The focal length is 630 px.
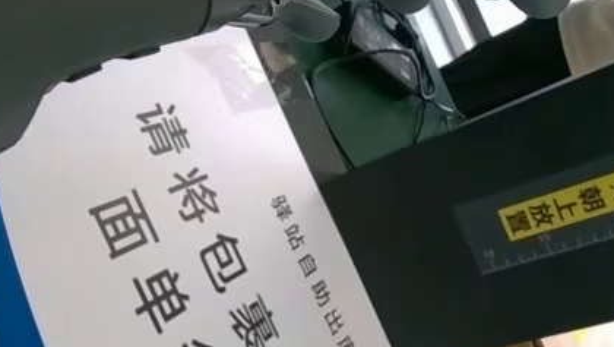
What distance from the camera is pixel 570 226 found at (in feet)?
1.155

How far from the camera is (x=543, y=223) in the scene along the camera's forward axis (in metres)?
0.362

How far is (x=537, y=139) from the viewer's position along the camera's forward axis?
0.353 m

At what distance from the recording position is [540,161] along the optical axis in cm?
35.4
